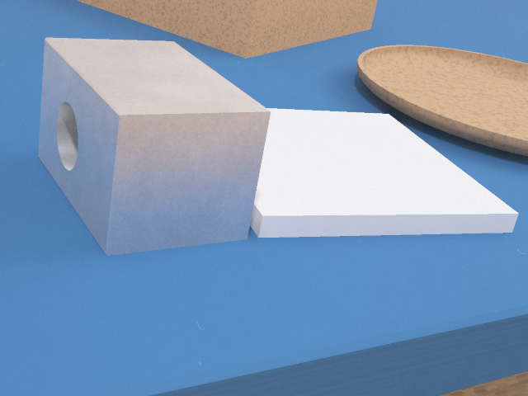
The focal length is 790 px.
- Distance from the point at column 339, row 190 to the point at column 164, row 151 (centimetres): 8.5
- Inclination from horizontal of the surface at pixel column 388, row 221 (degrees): 90
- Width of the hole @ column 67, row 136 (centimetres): 2.3
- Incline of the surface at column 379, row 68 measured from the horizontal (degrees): 25
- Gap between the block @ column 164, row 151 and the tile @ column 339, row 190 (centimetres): 0.5
